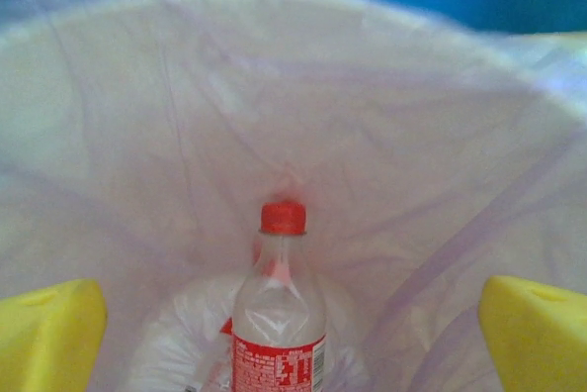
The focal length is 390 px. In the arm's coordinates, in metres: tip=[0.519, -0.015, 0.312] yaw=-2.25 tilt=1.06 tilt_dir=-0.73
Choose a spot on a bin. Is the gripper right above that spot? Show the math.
Bin: pixel (118, 115)
Where the gripper would land: (268, 372)
Gap right in the picture ≈ -0.073 m
Gap up in the picture ≈ 0.089 m
Picture right, in the arm's axes = (cos(yaw), sin(yaw)) = (cos(-2.25), sin(-2.25)) = (-0.628, -0.778)
Picture up, in the arm's axes = (-sin(yaw), cos(yaw)) = (0.778, -0.628)
Move = gap right × picture right + gap up × picture up = -0.073 × (-0.628, -0.778) + 0.089 × (0.778, -0.628) = (0.115, 0.001) m
Goal = tip + move = (0.519, -0.015) + (0.115, 0.001) = (0.634, -0.014) m
Length of the move = √(0.115² + 0.001²) = 0.115 m
Lined up (within 0.02 m)? 0.115 ≥ 0.02, so no
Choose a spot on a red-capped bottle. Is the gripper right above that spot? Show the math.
Red-capped bottle: pixel (278, 318)
Where the gripper would land: (268, 372)
Gap right in the picture ≈ 0.006 m
Gap up in the picture ≈ 0.028 m
Picture right, in the arm's axes = (cos(yaw), sin(yaw)) = (cos(-2.25), sin(-2.25)) = (-0.628, -0.778)
Picture up, in the arm's axes = (-sin(yaw), cos(yaw)) = (0.778, -0.628)
Move = gap right × picture right + gap up × picture up = 0.006 × (-0.628, -0.778) + 0.028 × (0.778, -0.628) = (0.018, -0.022) m
Goal = tip + move = (0.519, -0.015) + (0.018, -0.022) = (0.537, -0.037) m
Length of the move = √(0.018² + (-0.022)²) = 0.028 m
Lined up (within 0.02 m)? 0.028 ≥ 0.02, so no
